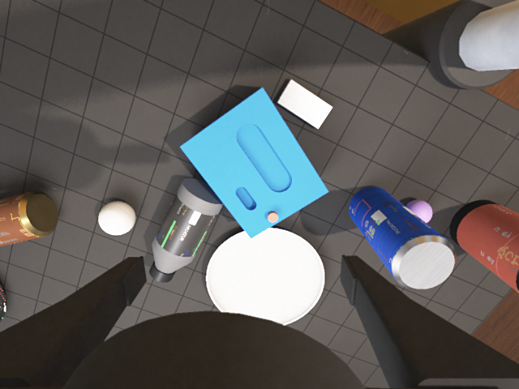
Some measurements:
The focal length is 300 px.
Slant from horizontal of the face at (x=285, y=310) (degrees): 23 degrees
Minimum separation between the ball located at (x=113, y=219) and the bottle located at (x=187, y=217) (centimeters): 3.0 cm
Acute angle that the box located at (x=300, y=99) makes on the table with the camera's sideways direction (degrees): 31 degrees
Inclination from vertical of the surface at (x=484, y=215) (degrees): 0 degrees
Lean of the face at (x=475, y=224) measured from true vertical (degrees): 0 degrees
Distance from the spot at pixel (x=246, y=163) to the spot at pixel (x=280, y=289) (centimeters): 20.1 cm
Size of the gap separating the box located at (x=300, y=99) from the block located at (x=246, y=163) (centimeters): 0.5 cm
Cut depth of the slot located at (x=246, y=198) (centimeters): 0.8 cm
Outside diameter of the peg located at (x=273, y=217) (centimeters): 1.0 cm
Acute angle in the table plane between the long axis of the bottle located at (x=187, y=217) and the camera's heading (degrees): 30 degrees
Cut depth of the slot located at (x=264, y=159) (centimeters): 0.5 cm
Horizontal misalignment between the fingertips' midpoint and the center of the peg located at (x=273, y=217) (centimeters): 6.0 cm
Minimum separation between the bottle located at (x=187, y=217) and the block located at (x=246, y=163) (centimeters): 0.6 cm
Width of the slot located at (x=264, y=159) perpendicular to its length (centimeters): 2.6 cm
